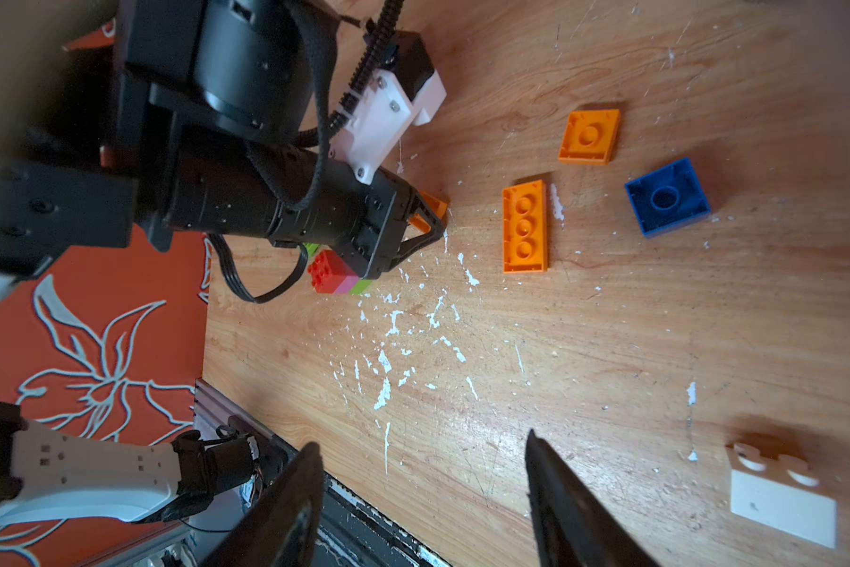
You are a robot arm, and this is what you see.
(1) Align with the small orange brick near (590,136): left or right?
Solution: Right
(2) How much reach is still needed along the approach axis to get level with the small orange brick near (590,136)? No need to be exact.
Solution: About 176 millimetres
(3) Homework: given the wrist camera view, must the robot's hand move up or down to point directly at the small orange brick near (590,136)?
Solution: Up
